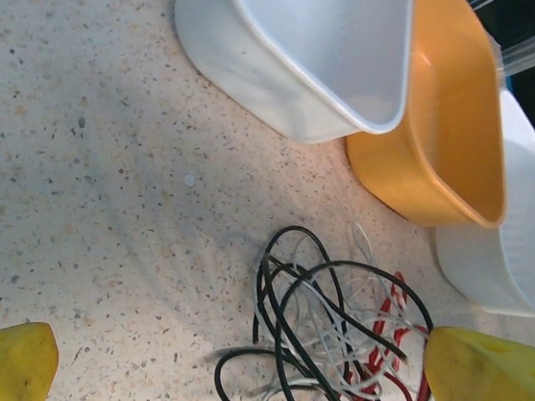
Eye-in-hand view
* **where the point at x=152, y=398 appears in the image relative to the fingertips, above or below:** Below.
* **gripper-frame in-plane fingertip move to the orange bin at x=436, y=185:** Right 13.6 centimetres; down 3.0 centimetres.
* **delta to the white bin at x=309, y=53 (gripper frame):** Right 5.5 centimetres; up 4.8 centimetres; forward 26.0 centimetres.
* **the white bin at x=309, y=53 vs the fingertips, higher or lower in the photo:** Higher.
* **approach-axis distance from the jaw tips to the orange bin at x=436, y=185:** 17.3 centimetres.
